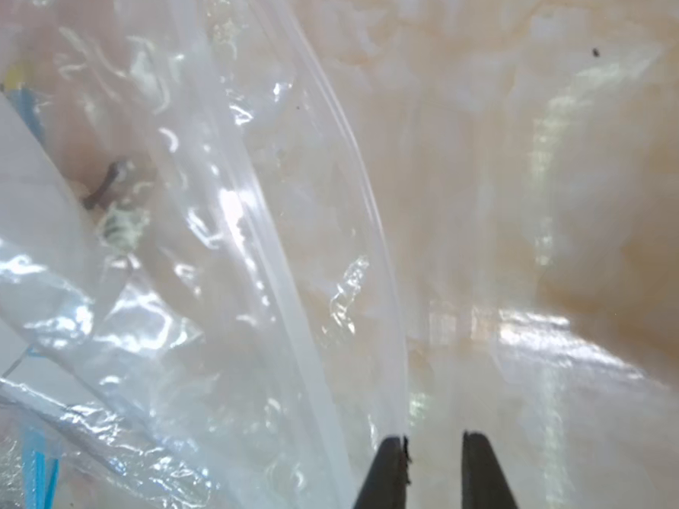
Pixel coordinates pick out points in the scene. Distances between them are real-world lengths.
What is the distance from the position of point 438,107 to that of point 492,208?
2.5 centimetres

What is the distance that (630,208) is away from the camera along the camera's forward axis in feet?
0.30

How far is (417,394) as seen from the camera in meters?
0.15

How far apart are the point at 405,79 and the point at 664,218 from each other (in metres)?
0.06

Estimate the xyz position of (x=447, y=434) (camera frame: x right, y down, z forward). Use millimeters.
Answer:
(31, 45, 144)

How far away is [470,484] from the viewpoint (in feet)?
0.29

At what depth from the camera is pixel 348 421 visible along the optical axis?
17.2 cm

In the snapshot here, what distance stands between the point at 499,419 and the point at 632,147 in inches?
2.86

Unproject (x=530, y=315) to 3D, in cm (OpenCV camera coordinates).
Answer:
(4.4, 1.3, 11.5)

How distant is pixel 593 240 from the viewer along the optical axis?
0.10m

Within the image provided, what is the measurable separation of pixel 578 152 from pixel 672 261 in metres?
0.03

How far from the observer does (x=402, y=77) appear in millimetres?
117

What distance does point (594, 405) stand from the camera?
0.11 meters

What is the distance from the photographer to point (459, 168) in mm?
115

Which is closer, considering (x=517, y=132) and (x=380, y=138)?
(x=517, y=132)

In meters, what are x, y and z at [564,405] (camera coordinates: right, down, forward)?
(0.052, 0.032, 0.116)

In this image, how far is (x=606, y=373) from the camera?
10.7 cm

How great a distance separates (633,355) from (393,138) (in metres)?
0.07
